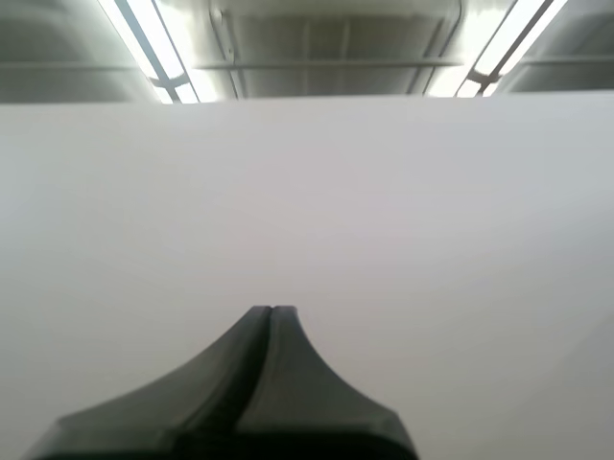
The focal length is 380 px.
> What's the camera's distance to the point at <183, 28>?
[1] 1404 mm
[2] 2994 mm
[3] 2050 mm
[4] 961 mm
[3]
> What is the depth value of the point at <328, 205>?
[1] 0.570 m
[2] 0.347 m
[1]
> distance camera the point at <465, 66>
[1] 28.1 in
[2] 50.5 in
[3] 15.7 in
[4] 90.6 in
[4]
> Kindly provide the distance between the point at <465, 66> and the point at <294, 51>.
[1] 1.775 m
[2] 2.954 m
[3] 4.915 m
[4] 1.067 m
[4]
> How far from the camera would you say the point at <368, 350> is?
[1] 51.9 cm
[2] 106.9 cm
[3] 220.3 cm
[1]
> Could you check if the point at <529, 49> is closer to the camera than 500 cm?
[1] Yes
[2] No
[1]
